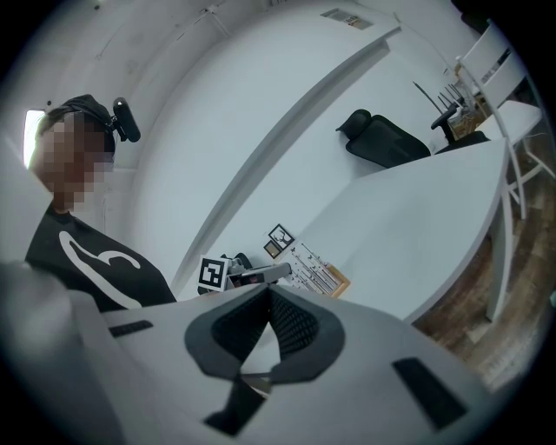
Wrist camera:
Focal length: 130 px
How far back from the lens is the surface at (175, 205)? (Unit: centimeters) 115.0 centimeters
Tell me how far into the scene the surface at (261, 176) sits, measured from the camera. (Unit: centimeters) 105.2 centimeters
nearer the camera? the surface at (375, 236) or the surface at (165, 268) the surface at (375, 236)
Does the surface at (245, 166) fall at a range of less than 210 centimeters from the camera? Return a boolean. true
Please determine whether the surface at (207, 176) is closer to the camera than the surface at (195, 243). Return a boolean. true
How much distance lies between the surface at (175, 205) and the surface at (261, 176), point to point? (Unit: centimeters) 93.0 centimeters
Kindly provide the distance between the surface at (207, 176) and the surface at (245, 166). (Unit: centimeters) 35.6 centimeters
